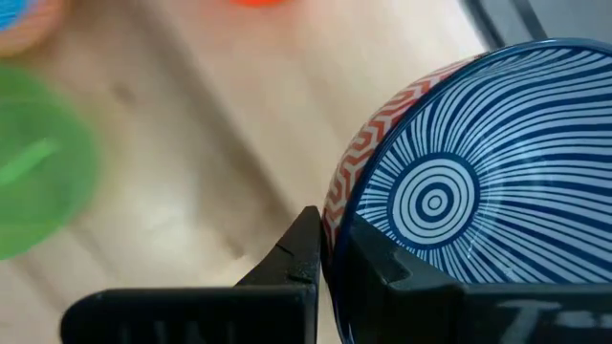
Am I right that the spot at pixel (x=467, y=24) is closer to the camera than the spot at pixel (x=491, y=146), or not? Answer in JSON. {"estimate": false}
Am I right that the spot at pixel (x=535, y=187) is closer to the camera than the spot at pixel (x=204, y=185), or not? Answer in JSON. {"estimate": true}
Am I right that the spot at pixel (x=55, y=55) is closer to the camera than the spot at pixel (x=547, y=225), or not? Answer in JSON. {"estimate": false}
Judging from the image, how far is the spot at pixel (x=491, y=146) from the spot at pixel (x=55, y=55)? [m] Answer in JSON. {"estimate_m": 0.286}
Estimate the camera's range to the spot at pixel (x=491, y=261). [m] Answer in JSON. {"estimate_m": 0.131}
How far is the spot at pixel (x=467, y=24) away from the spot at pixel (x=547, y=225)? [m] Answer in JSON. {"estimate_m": 0.186}
